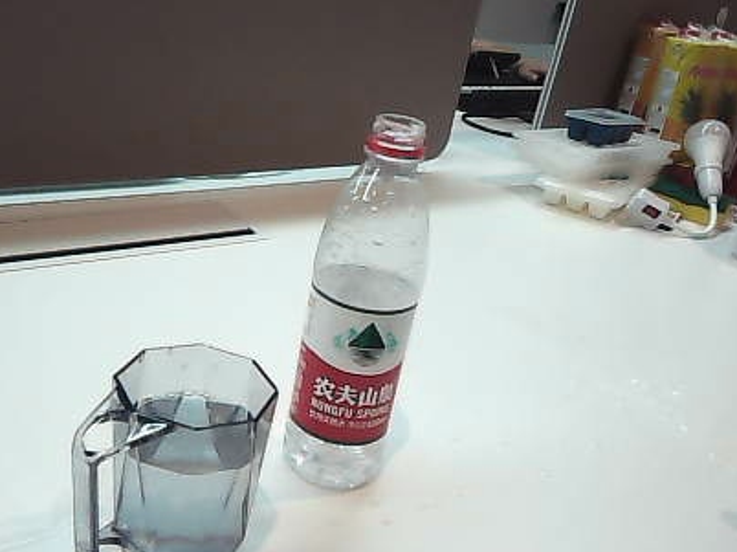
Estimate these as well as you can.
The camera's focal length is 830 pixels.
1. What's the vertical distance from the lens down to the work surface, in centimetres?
32.4
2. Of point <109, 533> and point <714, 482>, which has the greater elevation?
point <109, 533>
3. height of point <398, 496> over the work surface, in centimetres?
0.0
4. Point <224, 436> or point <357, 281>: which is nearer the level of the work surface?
point <224, 436>
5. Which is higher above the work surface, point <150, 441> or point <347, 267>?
point <347, 267>
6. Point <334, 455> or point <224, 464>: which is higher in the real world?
point <224, 464>
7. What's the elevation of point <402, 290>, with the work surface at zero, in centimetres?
14.2
